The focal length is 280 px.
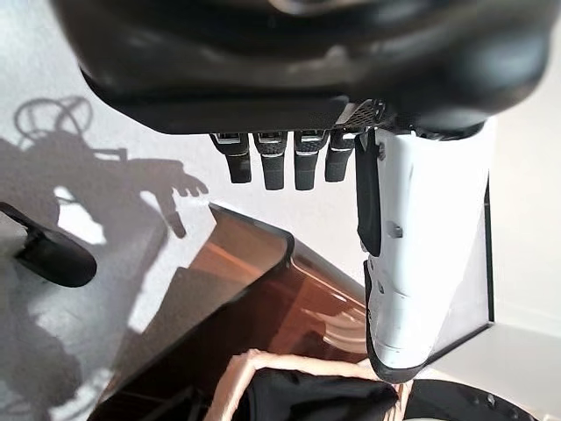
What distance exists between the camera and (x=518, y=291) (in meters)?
1.04

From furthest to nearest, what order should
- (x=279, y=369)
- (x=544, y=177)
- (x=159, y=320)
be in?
(x=544, y=177)
(x=159, y=320)
(x=279, y=369)

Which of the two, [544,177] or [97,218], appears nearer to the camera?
[97,218]

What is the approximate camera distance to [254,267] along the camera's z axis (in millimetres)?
562

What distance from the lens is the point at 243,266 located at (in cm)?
54.8

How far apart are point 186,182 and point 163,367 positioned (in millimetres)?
280

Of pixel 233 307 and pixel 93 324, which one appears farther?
pixel 93 324

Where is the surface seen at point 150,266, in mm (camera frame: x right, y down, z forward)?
(-229, 96, 454)

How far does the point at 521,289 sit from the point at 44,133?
1.40m

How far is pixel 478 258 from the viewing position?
1.09 meters

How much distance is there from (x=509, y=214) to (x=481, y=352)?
493 mm

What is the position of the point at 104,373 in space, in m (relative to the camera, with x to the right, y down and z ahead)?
(-0.277, 0.245, 0.412)

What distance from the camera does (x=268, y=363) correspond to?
7.90 inches

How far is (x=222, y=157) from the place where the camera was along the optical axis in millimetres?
527

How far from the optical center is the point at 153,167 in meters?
0.46

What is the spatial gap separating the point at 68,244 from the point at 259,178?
1.064 ft

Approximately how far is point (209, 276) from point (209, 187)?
16.2cm

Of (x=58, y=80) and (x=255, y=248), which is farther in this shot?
(x=255, y=248)

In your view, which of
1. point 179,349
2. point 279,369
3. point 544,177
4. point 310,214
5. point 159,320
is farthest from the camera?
point 544,177

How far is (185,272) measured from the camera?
1.593 feet

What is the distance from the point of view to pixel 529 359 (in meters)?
0.85

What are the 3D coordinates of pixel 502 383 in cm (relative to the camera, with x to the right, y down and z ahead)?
(55.4, 46.5, 74.2)

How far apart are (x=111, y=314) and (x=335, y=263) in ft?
1.51
